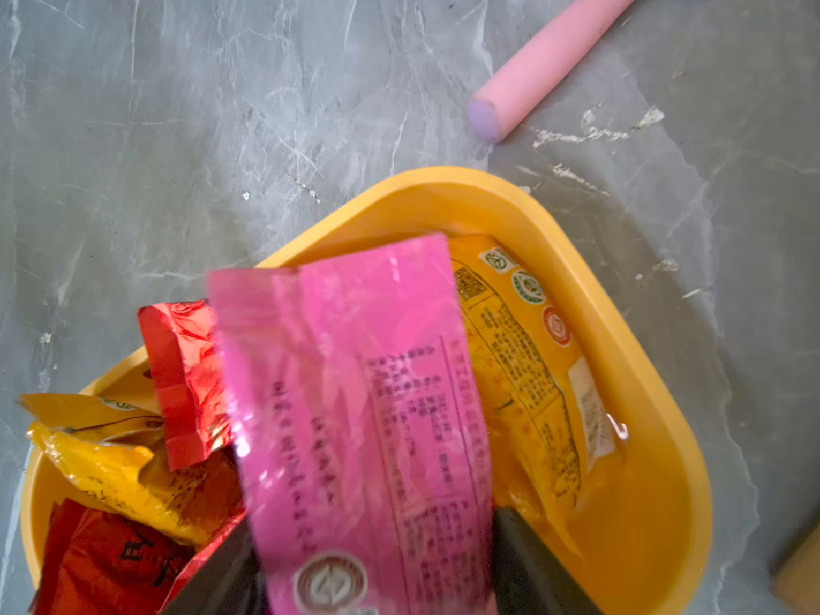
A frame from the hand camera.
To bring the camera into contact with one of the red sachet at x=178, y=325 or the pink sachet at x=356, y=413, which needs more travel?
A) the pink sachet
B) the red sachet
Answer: B) the red sachet
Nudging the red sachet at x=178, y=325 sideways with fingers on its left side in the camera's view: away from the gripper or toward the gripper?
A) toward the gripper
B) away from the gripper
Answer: A) toward the gripper
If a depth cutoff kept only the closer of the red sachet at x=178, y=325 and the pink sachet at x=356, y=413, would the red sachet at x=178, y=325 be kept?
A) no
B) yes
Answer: A) no
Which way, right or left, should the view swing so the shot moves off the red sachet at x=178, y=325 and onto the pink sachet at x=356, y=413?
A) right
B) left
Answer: A) right
